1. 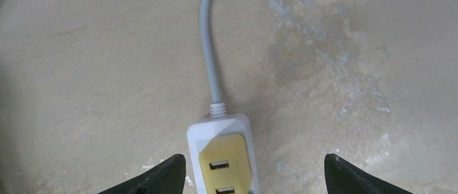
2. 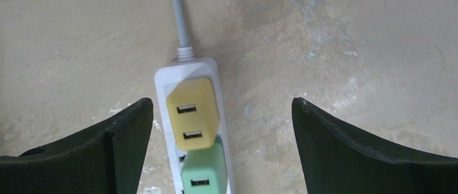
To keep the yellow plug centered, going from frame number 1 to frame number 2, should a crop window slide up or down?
Up
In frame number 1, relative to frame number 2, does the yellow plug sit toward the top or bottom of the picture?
Bottom
